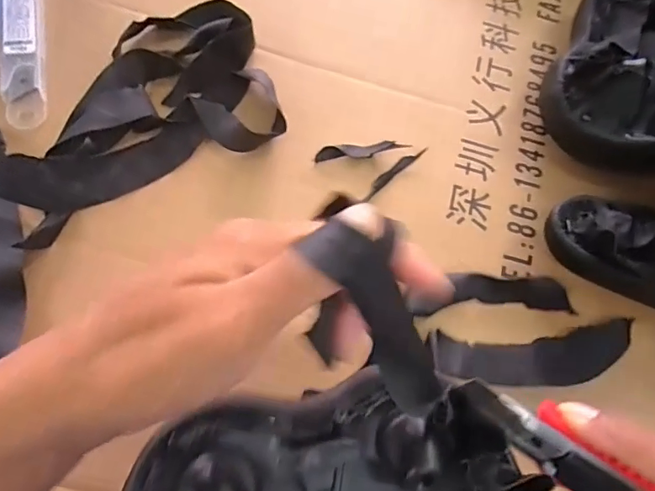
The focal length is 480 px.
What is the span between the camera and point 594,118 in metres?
0.298

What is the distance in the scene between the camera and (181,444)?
0.205 metres

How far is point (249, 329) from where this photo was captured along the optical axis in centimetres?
13.7

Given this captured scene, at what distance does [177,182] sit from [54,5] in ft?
0.513

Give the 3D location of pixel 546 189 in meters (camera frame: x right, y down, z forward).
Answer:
(0.150, -0.038, 0.325)

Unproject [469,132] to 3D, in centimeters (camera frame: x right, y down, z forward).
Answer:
(10.0, -8.0, 33.6)

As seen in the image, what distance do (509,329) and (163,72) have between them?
281 millimetres

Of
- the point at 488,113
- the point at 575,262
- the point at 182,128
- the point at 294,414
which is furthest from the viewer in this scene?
the point at 488,113

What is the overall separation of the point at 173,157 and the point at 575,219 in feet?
0.808

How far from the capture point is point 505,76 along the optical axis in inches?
14.01

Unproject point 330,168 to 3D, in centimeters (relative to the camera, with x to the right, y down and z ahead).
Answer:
(0.2, -5.0, 31.5)

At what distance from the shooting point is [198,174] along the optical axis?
0.301m

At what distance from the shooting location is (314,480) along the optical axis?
218 millimetres

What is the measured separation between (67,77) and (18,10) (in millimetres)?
54

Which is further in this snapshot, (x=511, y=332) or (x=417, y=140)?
(x=417, y=140)

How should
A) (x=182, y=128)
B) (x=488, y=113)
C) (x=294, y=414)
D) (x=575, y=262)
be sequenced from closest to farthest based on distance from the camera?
(x=294, y=414), (x=575, y=262), (x=182, y=128), (x=488, y=113)

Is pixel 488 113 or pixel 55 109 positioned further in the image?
pixel 488 113

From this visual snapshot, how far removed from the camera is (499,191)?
322 mm

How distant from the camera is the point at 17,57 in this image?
311 millimetres

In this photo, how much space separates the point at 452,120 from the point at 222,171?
16.3cm

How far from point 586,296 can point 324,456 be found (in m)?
0.195

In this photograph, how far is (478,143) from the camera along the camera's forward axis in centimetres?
33.3

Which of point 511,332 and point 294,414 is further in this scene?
point 511,332
